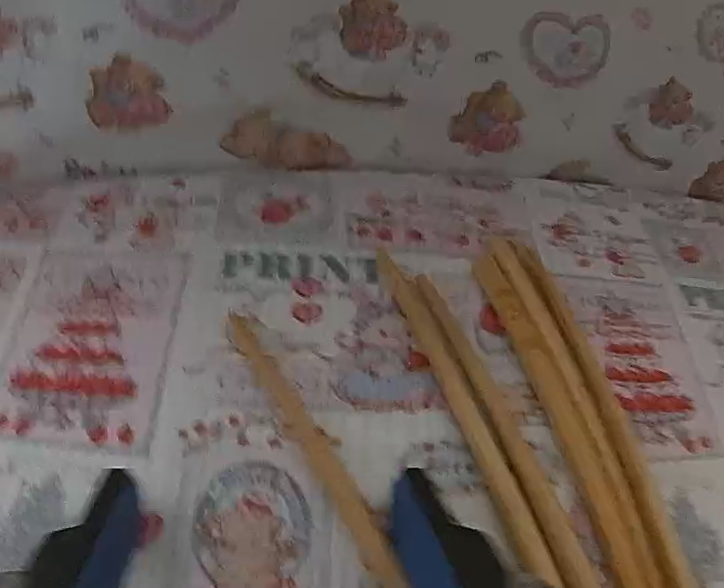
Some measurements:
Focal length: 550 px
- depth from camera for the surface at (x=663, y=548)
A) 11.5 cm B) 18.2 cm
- A) 11.5 cm
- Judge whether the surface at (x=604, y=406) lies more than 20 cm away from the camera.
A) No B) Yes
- A) No
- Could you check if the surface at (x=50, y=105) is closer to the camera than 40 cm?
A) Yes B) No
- A) Yes
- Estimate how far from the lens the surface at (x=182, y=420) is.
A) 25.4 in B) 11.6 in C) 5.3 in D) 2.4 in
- C) 5.3 in
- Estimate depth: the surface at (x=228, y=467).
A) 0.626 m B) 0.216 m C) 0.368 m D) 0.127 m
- D) 0.127 m
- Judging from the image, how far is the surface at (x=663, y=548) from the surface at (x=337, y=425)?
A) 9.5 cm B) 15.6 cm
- A) 9.5 cm
